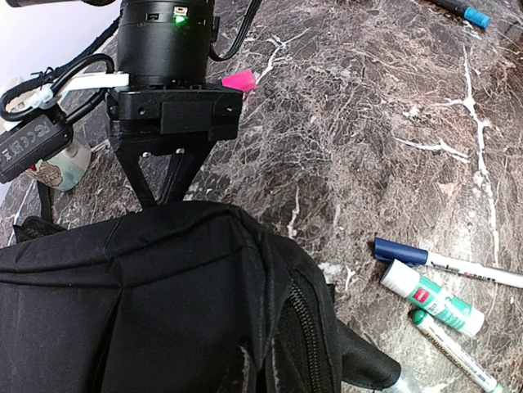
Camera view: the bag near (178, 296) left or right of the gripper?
The lateral correction needed for the bag near (178, 296) is to the left.

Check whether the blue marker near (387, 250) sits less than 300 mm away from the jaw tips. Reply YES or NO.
YES

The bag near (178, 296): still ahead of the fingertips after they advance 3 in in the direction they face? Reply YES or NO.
NO

